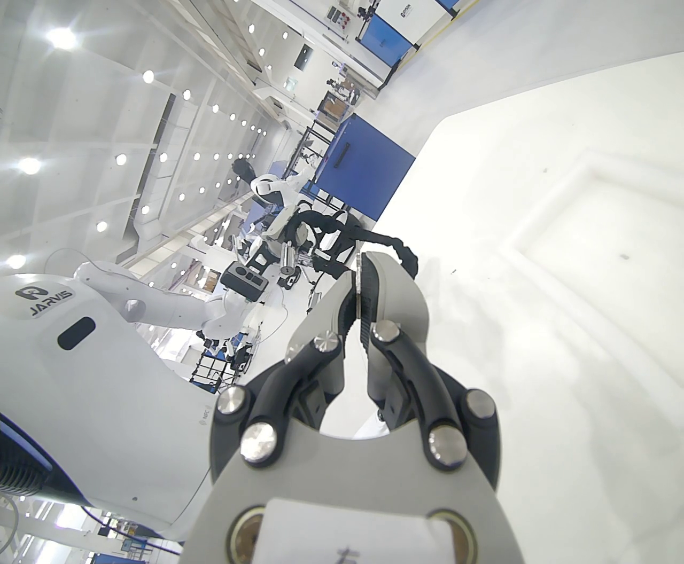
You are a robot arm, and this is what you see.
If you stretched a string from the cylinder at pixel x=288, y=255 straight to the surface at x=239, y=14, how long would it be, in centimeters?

679.5 centimeters

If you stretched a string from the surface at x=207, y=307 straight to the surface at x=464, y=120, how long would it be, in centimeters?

82.4 centimeters

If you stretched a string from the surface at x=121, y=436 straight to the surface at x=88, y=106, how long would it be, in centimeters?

490.2 centimeters

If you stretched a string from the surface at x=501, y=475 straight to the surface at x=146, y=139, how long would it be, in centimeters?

613.3 centimeters

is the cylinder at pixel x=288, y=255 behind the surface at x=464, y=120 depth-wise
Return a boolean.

false

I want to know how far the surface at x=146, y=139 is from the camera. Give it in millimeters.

4333 millimeters

